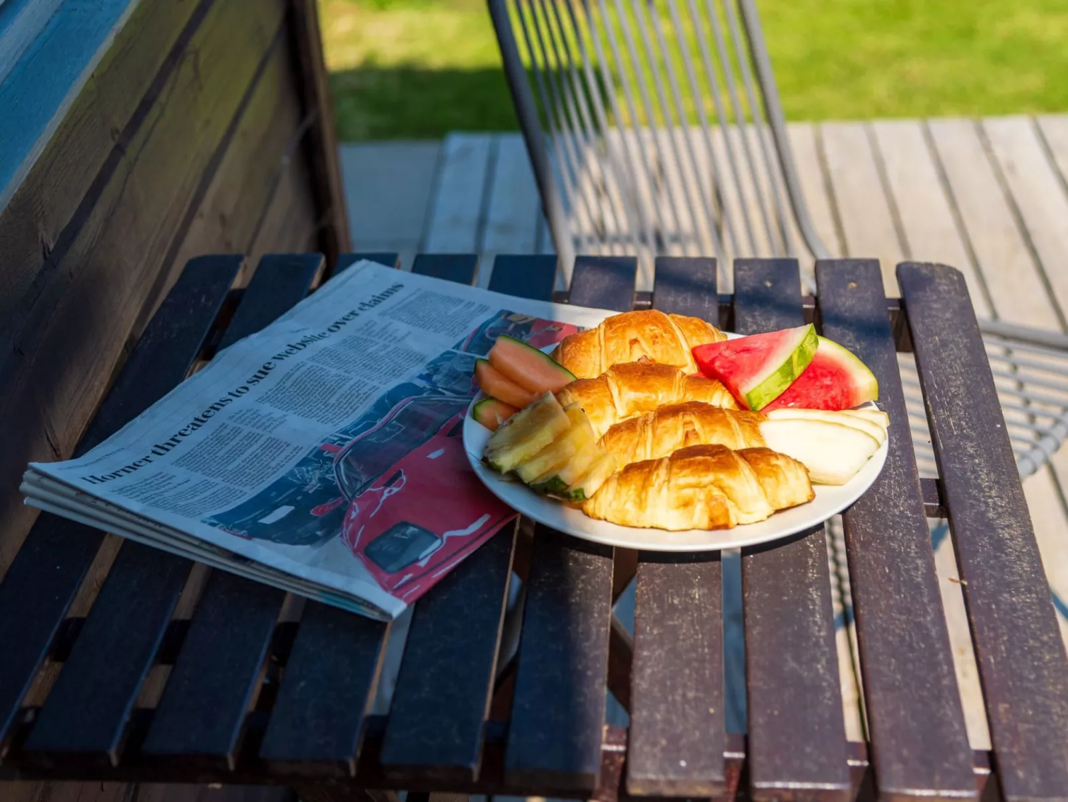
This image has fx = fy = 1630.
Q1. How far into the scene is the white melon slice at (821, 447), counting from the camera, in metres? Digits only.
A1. 1.041

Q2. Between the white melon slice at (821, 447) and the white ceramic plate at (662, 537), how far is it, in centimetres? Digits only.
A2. 12.6

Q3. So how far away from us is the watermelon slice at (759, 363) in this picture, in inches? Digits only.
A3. 43.6

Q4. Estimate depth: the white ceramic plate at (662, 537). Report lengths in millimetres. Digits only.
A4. 997

